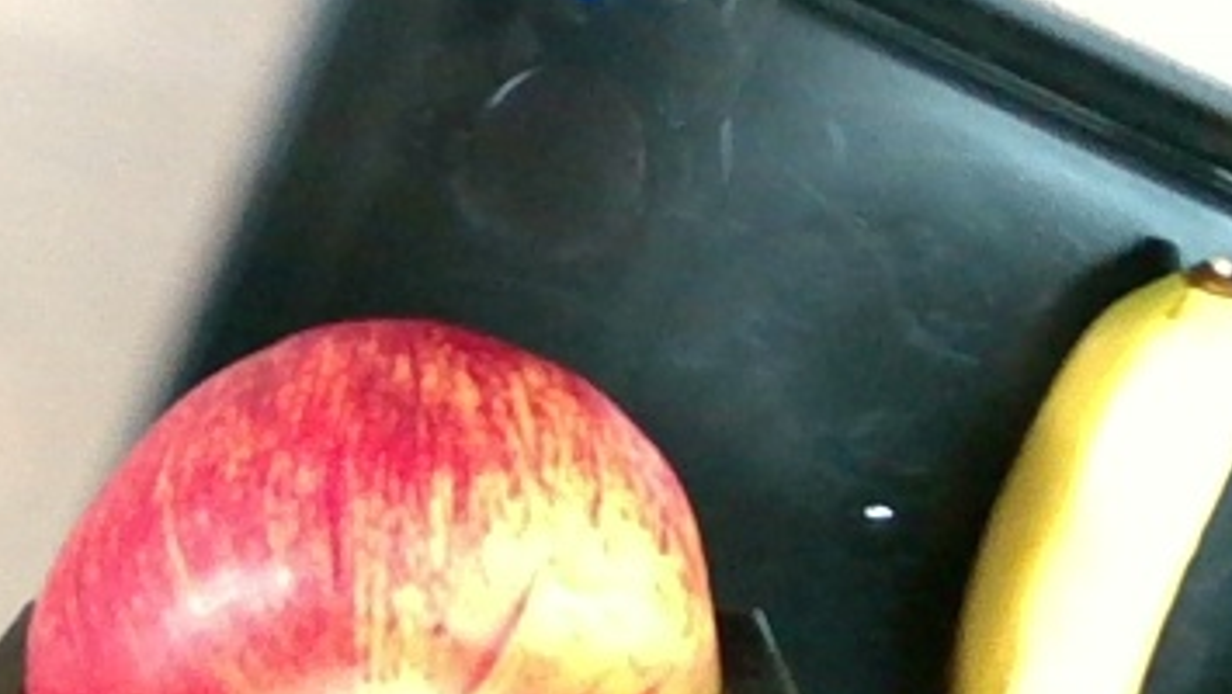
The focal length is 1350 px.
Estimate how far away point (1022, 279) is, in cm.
32.1
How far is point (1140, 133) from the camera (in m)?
0.308
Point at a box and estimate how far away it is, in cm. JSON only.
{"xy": [813, 289], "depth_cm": 32.7}
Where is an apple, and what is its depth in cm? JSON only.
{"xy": [369, 667], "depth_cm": 12.1}
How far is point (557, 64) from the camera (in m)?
0.324
